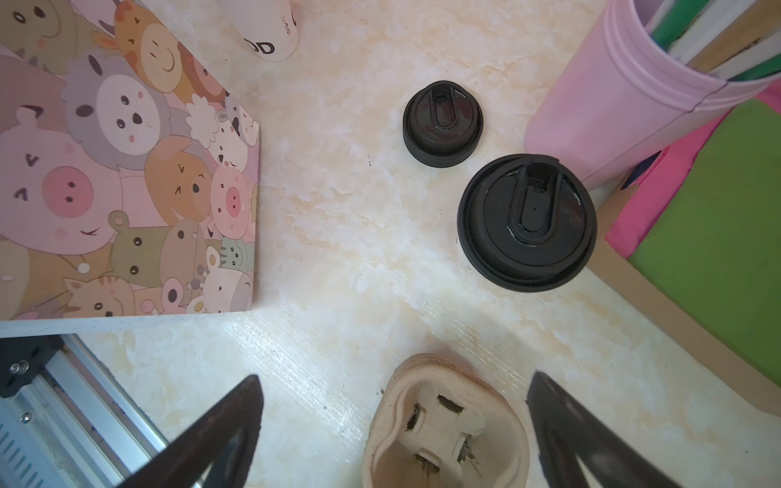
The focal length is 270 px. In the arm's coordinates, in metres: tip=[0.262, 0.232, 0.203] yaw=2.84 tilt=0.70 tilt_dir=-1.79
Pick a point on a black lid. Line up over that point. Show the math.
Black lid: at (526, 223)
Where the gripper would land: (405, 335)
Offset right in the picture ≈ 0.080 m
Offset up in the picture ≈ 0.076 m
Picture right, in the arm's axes = (cos(yaw), sin(yaw)) = (cos(2.84), sin(2.84)) = (-0.955, 0.297)
Picture up, in the arm's axes = (-sin(yaw), cos(yaw)) = (-0.297, -0.955)
Move = offset right × picture right + offset up × picture up = 0.080 × (-0.955, 0.297) + 0.076 × (-0.297, -0.955) = (-0.099, -0.049) m
Goal = tip + move = (0.262, 0.232) + (-0.099, -0.049) = (0.163, 0.183) m
Distance to move = √((-0.099)² + (-0.049)²) = 0.110 m
Lined up before moving (within 0.02 m)? 0.110 ≥ 0.02, so no
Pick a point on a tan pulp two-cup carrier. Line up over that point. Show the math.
Tan pulp two-cup carrier: at (444, 426)
Where the gripper would land: (405, 335)
Offset right in the picture ≈ 0.034 m
Offset up in the picture ≈ -0.064 m
Picture right, in the arm's axes = (cos(yaw), sin(yaw)) = (cos(2.84), sin(2.84)) = (-0.955, 0.297)
Picture up, in the arm's axes = (-sin(yaw), cos(yaw)) = (-0.297, -0.955)
Move = offset right × picture right + offset up × picture up = 0.034 × (-0.955, 0.297) + (-0.064) × (-0.297, -0.955) = (-0.013, 0.071) m
Goal = tip + move = (0.262, 0.232) + (-0.013, 0.071) = (0.249, 0.303) m
Distance to move = √((-0.013)² + 0.071²) = 0.072 m
Lined up before moving (within 0.02 m)? 0.072 ≥ 0.02, so no
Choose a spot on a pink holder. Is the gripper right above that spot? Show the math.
Pink holder: at (626, 98)
Where the gripper would land: (405, 335)
Offset right in the picture ≈ 0.155 m
Offset up in the picture ≈ 0.160 m
Picture right, in the arm's axes = (cos(yaw), sin(yaw)) = (cos(2.84), sin(2.84)) = (-0.955, 0.297)
Picture up, in the arm's axes = (-sin(yaw), cos(yaw)) = (-0.297, -0.955)
Move = offset right × picture right + offset up × picture up = 0.155 × (-0.955, 0.297) + 0.160 × (-0.297, -0.955) = (-0.196, -0.107) m
Goal = tip + move = (0.262, 0.232) + (-0.196, -0.107) = (0.066, 0.125) m
Distance to move = √((-0.196)² + (-0.107)²) = 0.223 m
Lined up (within 0.02 m)? 0.223 ≥ 0.02, so no
